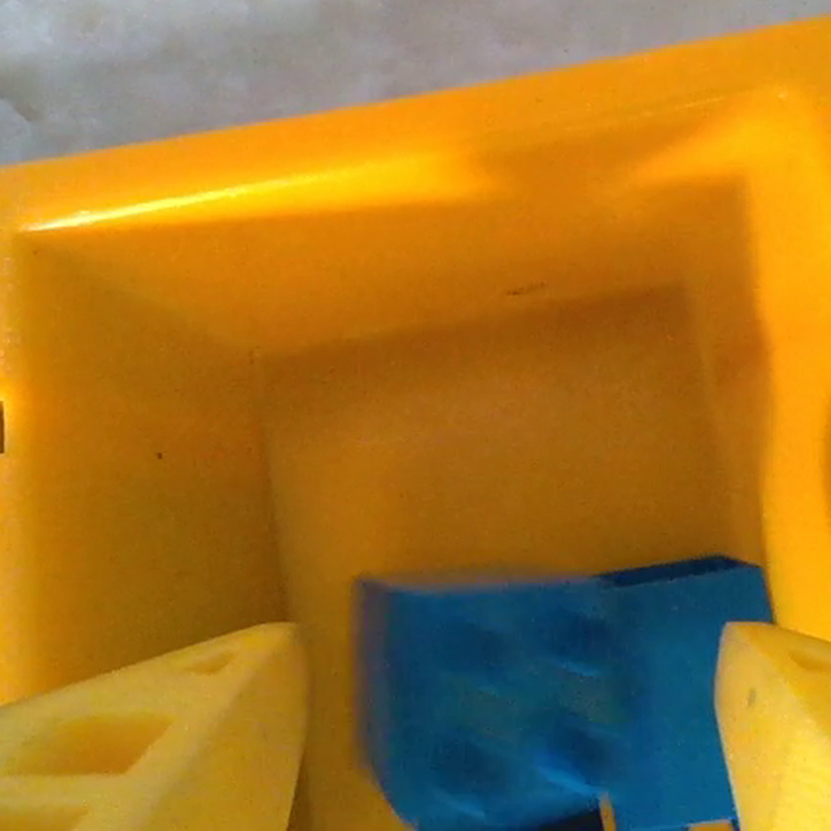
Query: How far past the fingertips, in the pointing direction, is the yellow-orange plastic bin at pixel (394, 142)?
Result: approximately 3.1 centimeters
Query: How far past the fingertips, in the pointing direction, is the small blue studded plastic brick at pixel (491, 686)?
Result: approximately 1.6 centimeters
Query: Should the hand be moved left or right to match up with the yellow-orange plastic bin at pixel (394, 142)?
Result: left
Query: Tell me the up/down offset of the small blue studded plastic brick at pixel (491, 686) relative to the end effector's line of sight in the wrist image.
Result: 2.2 centimeters down
